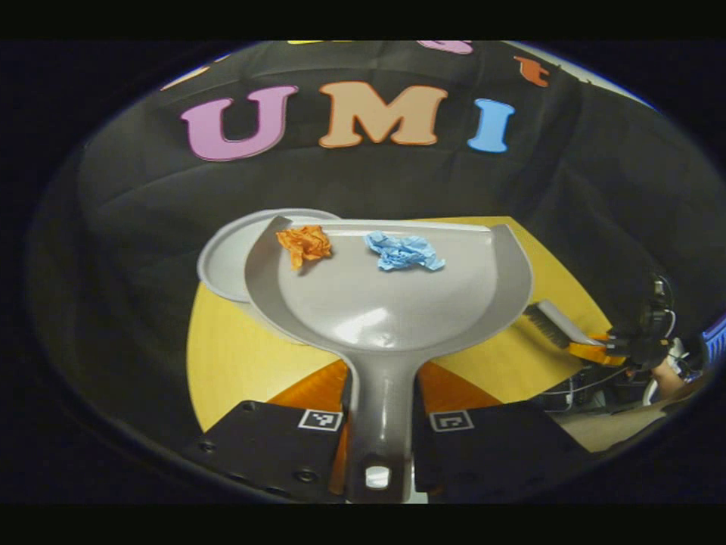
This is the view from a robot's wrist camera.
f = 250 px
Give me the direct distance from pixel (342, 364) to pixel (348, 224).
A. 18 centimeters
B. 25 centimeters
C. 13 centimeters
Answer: C
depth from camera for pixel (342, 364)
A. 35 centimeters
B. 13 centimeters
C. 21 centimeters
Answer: B
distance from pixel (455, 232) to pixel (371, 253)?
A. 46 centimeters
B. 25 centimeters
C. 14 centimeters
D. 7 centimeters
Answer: D
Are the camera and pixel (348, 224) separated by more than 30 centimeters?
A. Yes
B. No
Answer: B
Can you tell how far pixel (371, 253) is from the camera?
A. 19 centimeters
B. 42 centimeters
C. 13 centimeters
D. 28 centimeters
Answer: A
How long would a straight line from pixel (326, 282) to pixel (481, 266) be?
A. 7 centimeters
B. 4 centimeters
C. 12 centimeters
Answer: C
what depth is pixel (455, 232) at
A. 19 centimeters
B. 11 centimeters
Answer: A
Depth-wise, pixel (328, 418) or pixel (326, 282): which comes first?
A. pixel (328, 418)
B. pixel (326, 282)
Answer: A
